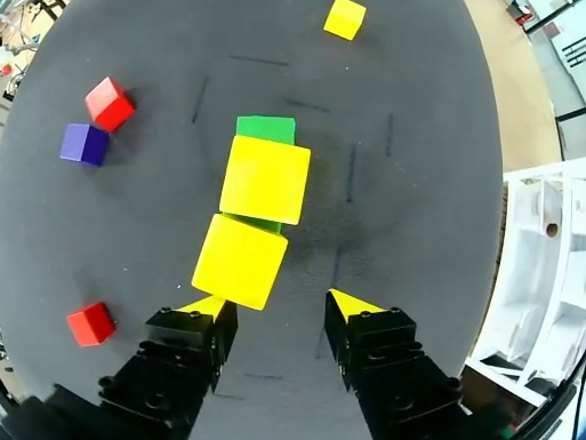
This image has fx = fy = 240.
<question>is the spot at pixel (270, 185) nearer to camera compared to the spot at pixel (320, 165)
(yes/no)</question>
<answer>yes</answer>
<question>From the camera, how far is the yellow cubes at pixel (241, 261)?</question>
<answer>8.9 centimeters, roughly.</answer>
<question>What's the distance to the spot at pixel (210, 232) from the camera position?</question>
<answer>8.6 centimeters from the camera.</answer>
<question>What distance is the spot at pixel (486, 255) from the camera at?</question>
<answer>20.9 centimeters, roughly.</answer>
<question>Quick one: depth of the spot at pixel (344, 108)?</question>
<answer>Around 18.3 centimeters.</answer>
